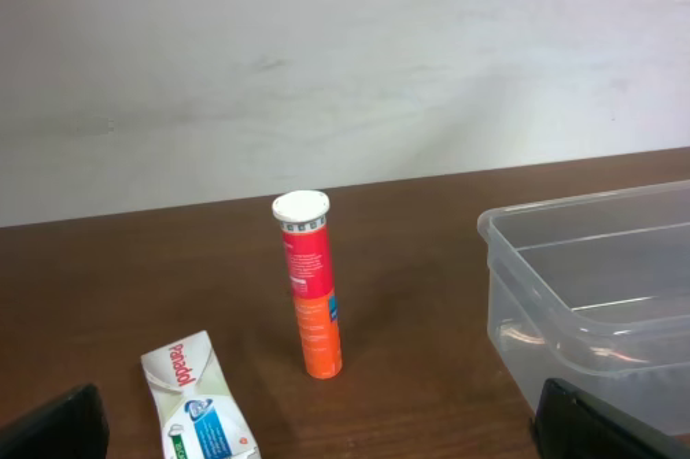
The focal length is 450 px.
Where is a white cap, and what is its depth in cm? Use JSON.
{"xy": [301, 206], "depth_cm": 26.7}
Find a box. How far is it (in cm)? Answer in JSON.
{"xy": [209, 444], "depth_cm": 25.0}
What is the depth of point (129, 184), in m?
0.627
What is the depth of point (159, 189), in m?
0.633
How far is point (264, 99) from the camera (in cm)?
57.7
